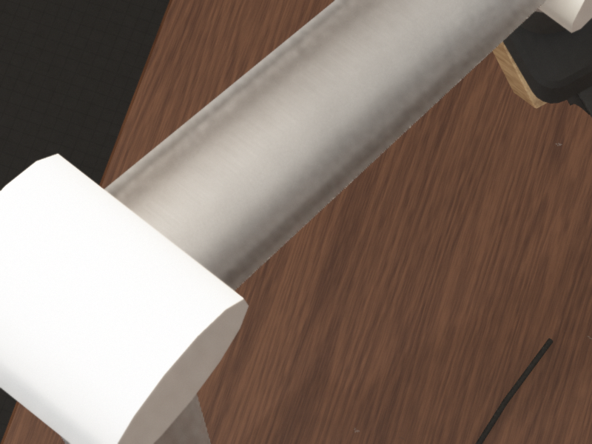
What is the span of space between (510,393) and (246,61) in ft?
0.93

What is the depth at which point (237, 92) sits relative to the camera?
968 millimetres

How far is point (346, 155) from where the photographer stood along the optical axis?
97.7cm

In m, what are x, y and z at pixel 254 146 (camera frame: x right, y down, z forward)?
(-0.016, -0.028, 0.940)

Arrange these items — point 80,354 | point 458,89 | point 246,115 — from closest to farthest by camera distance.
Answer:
point 80,354, point 246,115, point 458,89

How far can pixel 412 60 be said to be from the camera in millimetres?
1016

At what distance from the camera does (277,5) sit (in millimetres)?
1693

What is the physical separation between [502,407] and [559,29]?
1.230ft

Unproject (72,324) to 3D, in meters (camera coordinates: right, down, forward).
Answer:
(-0.076, 0.035, 0.856)

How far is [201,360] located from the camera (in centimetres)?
89.0

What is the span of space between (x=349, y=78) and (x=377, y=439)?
0.64 metres

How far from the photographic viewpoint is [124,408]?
2.794 ft

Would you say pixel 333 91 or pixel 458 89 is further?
pixel 458 89

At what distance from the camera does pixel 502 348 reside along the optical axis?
1.62 meters

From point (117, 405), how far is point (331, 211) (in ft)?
2.62

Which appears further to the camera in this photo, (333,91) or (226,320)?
(333,91)

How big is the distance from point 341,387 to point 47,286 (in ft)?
2.48

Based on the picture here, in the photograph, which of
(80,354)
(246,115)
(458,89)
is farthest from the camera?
(458,89)

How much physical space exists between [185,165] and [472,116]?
77.0 cm

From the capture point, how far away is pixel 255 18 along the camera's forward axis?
5.541 ft

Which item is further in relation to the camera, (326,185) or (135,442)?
(326,185)

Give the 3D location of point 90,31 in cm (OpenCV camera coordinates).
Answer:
(-21.9, -20.4, 268.8)

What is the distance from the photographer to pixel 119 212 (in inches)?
34.82
